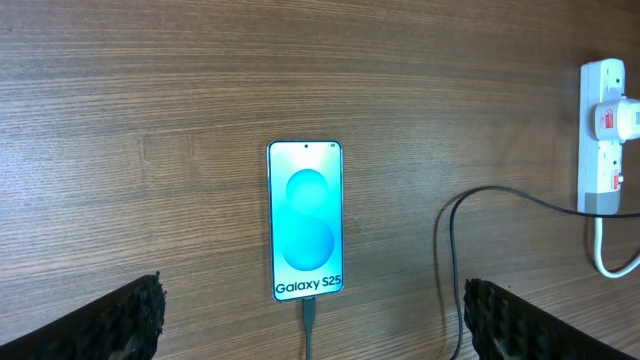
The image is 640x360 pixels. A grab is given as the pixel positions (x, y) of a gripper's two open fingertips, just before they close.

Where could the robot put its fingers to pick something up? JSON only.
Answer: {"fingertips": [[258, 223], [349, 218]]}

